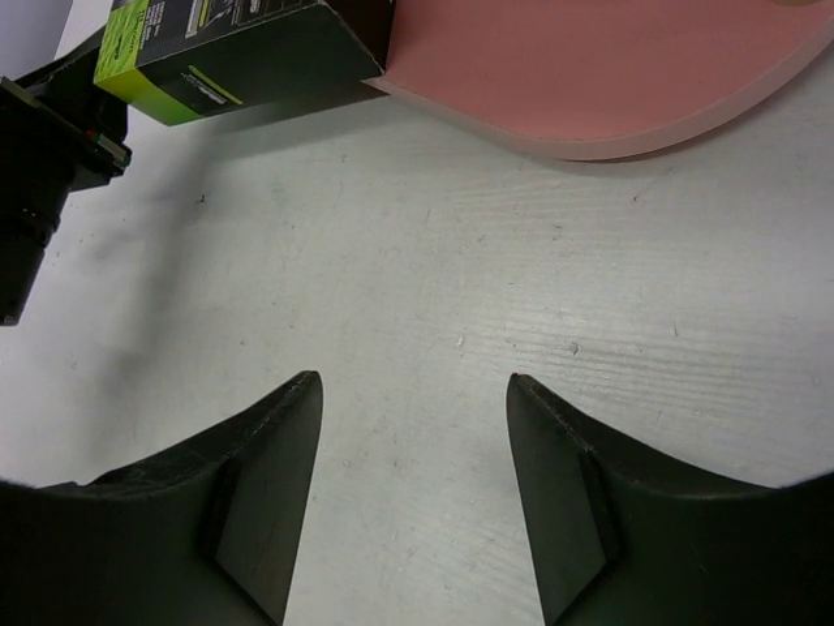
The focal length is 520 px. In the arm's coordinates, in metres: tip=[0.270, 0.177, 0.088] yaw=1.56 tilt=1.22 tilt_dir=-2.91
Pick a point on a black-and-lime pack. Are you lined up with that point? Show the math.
Black-and-lime pack: pixel (180, 59)
Where the gripper would land if lowered straight down: (518, 402)
Offset right in the image ≈ -0.149 m
Offset up in the image ≈ 0.186 m
Image right, in the arm's axes = (cos(yaw), sin(yaw)) = (cos(1.56), sin(1.56)) = (0.011, 1.000)
Image up, in the arm's axes = (-sin(yaw), cos(yaw)) = (-1.000, 0.011)
Move = offset right × image right + offset up × image up = -0.149 × (0.011, 1.000) + 0.186 × (-1.000, 0.011) = (-0.188, -0.147) m
Target = tip + move = (0.270, 0.177) + (-0.188, -0.147) = (0.082, 0.030) m
Length of the move = √((-0.188)² + (-0.147)²) = 0.239 m
Lined up (within 0.02 m)? 0.239 ≥ 0.02, so no
